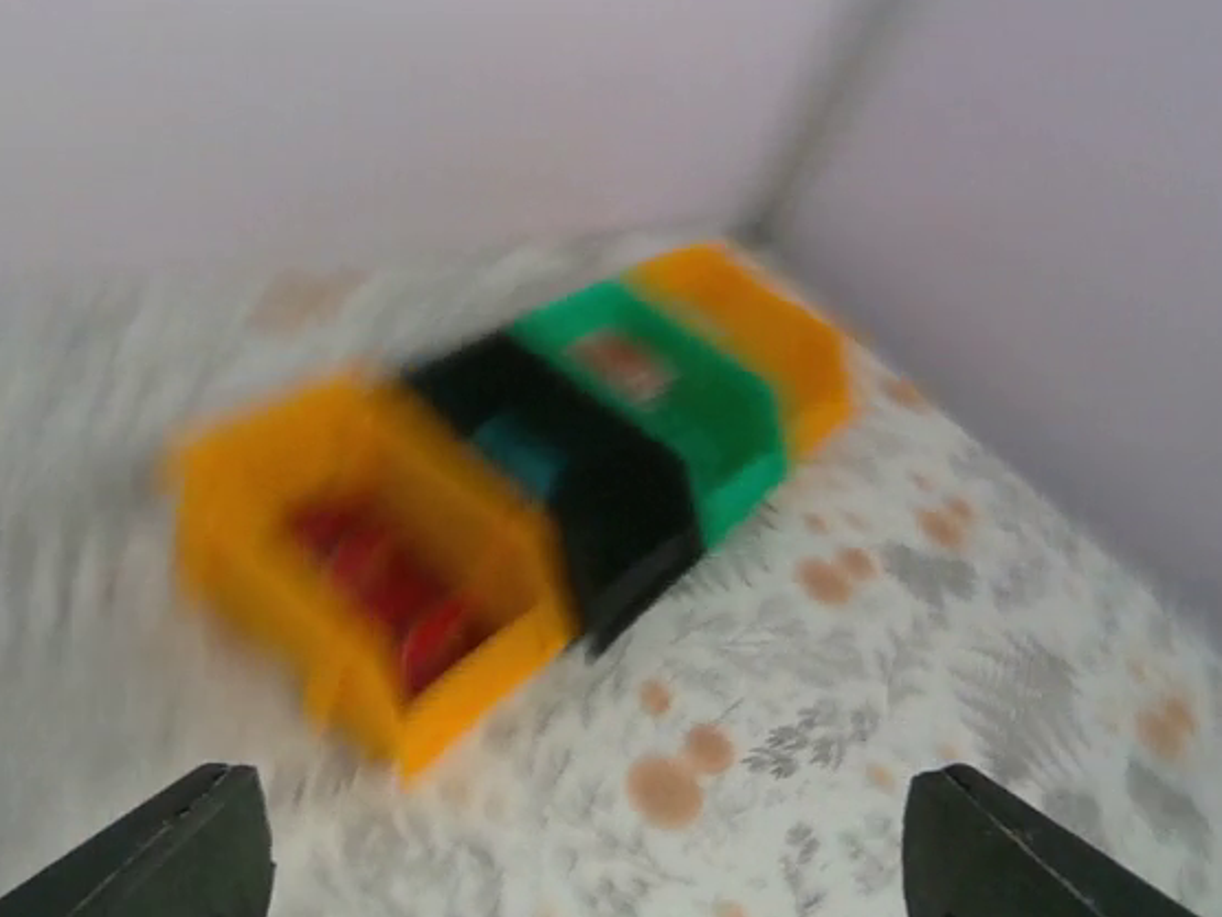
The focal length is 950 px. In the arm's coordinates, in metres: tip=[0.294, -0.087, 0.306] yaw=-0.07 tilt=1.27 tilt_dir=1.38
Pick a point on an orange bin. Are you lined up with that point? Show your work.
Orange bin: at (350, 443)
Going straight down, the gripper lands: below the picture
Gap right in the picture: about -0.030 m
Gap up in the picture: about 0.331 m
Picture right, in the arm's axes = (cos(yaw), sin(yaw)) = (cos(-0.07), sin(-0.07)) = (0.998, -0.070)
Picture up, in the arm's axes = (-sin(yaw), cos(yaw)) = (0.070, 0.998)
Move = gap right * picture right + gap up * picture up = -0.030 * (0.998, -0.070) + 0.331 * (0.070, 0.998) = (-0.007, 0.332) m
Goal = tip + move = (0.294, -0.087) + (-0.007, 0.332) = (0.287, 0.245) m
Length of the move = sqrt((-0.007)^2 + 0.332^2) = 0.332 m
Lined up (within 0.02 m)? 0.332 >= 0.02, so no
